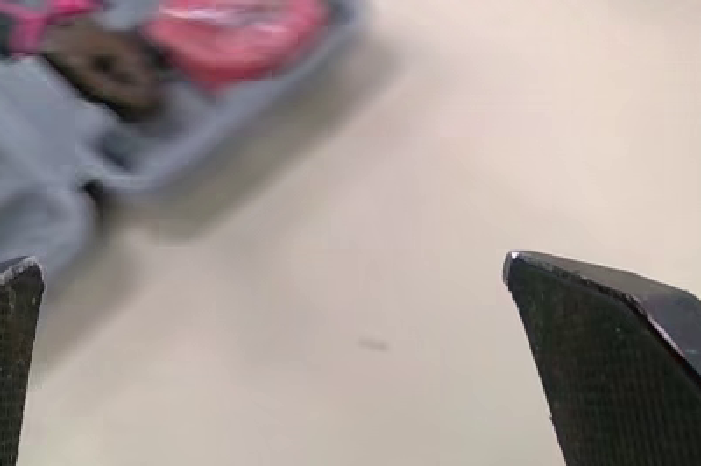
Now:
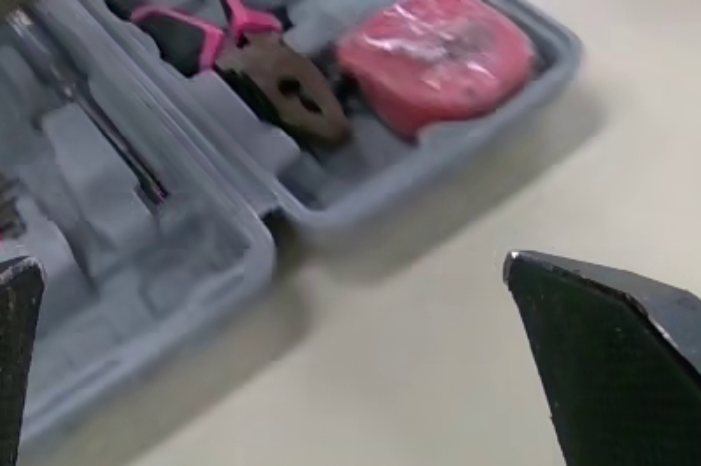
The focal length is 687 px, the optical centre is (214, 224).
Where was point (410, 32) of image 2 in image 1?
[215, 2]
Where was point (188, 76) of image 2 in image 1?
[11, 62]
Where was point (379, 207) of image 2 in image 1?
[189, 165]
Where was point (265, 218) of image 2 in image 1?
[86, 187]
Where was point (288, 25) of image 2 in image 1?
[105, 5]
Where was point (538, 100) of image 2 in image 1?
[330, 53]
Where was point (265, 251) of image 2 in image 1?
[86, 218]
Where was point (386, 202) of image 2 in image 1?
[195, 160]
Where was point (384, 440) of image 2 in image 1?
[204, 375]
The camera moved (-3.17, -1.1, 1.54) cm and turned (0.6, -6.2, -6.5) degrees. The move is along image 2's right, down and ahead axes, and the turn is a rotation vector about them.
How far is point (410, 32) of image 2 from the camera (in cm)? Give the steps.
In image 1: (215, 2)
Lens distortion: small
With the camera's turn undone = (215, 2) rotated by (-0.6, 6.2, 6.5) degrees = (314, 14)
Disparity in x = 314 - 410 = -96 px
Pixels from centre = 314 - 214 = 100 px
Depth = (focal length · move right - pixels from centre · move ahead) / disparity = (687 · (-3.17) - 100 · 1.54) / (-96) = (-2177.79 - 154) / (-96) = -2331.79 / (-96) = 24.3 cm
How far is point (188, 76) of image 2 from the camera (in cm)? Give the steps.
In image 1: (11, 62)
Lens distortion: small
With the camera's turn undone = (11, 62) rotated by (-0.6, 6.2, 6.5) degrees = (108, 56)
Disparity in x = 108 - 188 = -80 px
Pixels from centre = 108 - 214 = -106 px
Depth = (focal length · move right - pixels from centre · move ahead) / disparity = (687 · (-3.17) - (-106) · 1.54) / (-80) = (-2177.79 - (-163.24)) / (-80) = -2014.55 / (-80) = 25.2 cm
